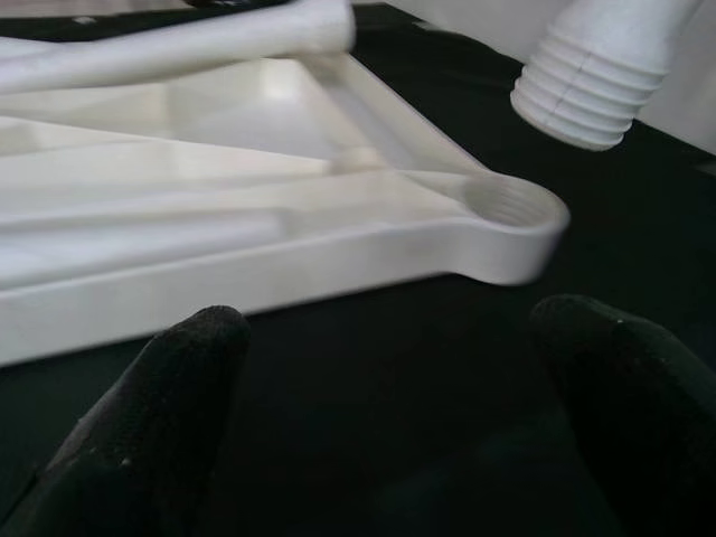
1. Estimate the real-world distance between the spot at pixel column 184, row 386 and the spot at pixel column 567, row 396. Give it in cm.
~6.7 cm
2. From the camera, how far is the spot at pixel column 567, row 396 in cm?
~8.5 cm
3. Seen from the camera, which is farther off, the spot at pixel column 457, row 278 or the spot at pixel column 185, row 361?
the spot at pixel column 457, row 278
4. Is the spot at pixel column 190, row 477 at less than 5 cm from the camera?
nope
